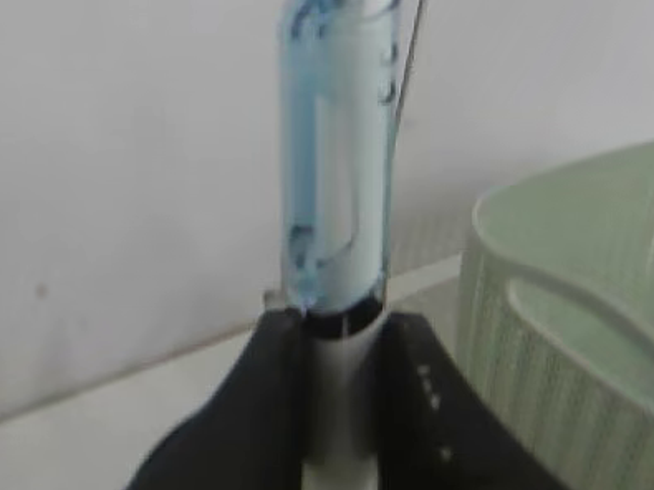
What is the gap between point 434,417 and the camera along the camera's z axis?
8.9 centimetres

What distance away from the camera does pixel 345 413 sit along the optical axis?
0.363 feet

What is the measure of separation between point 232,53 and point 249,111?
2.6 cm

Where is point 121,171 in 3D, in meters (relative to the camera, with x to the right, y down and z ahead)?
(-0.069, -0.025, 0.272)

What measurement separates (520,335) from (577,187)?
0.105m

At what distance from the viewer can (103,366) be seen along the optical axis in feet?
1.033

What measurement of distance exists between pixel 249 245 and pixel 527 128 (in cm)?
17.3

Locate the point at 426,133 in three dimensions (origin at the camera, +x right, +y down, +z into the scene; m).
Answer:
(0.045, -0.051, 0.367)

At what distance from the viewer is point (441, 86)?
1.170ft

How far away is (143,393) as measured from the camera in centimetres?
31.3

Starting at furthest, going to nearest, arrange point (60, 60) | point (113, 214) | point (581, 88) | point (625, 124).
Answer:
point (625, 124) → point (581, 88) → point (113, 214) → point (60, 60)

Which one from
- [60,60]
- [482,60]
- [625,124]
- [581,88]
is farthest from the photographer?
[625,124]

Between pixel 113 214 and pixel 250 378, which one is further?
pixel 113 214

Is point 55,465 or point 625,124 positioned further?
point 625,124

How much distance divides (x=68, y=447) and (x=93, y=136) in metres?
0.108

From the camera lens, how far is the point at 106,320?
303 mm

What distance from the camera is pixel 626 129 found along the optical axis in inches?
19.41

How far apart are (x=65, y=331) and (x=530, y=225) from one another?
0.184m

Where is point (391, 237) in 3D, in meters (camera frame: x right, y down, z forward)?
(0.031, -0.004, 0.391)

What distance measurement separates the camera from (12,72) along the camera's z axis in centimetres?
23.0

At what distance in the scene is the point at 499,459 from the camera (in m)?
0.082

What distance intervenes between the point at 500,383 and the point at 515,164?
6.66 inches
